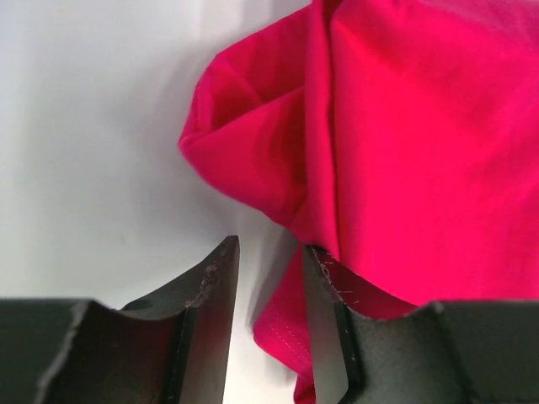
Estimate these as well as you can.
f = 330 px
**Question:** Say whether the red cloth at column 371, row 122 is less than 200 mm from the pincer tips. Answer yes or no.
**Answer:** yes

